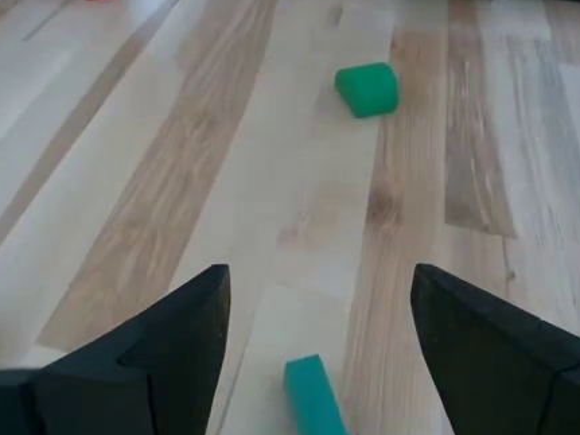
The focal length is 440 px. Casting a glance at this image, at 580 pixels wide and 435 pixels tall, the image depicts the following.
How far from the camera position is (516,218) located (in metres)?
0.248

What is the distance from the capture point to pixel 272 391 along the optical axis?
184 mm

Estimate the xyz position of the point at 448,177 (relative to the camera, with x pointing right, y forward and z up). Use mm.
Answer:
(96, 263, 25)

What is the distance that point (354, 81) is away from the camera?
0.932 ft

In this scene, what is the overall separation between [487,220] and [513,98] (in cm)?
11.9

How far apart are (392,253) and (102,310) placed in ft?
0.477

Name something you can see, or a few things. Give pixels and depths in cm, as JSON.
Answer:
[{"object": "green block", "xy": [365, 86], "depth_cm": 28.3}, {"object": "teal block", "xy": [314, 396], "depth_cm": 16.2}]

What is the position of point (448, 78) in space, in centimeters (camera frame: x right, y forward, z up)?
(11.8, 31.9, 10.3)

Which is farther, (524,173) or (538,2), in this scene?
(538,2)

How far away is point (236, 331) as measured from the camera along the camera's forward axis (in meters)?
0.198

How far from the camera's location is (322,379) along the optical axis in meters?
0.165

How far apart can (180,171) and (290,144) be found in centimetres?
6.9

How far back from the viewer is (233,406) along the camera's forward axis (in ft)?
0.590

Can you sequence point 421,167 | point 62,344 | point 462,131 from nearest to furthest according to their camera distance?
point 62,344, point 421,167, point 462,131

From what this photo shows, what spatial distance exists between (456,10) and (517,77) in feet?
0.319

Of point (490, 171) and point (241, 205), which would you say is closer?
point (241, 205)

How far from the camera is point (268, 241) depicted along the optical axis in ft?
0.745

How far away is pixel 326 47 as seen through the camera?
0.331 m
